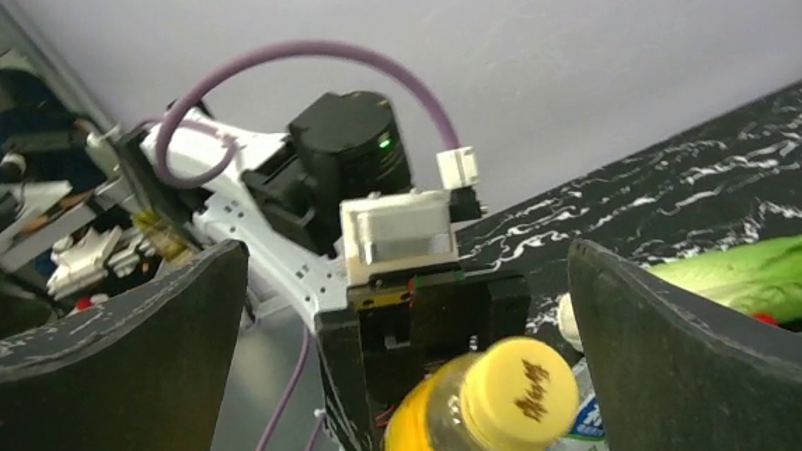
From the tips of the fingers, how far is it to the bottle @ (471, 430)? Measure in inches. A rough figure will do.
2 inches
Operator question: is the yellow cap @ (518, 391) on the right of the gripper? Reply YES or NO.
YES
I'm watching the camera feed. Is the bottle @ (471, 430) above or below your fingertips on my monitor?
below
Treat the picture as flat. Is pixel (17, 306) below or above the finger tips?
below
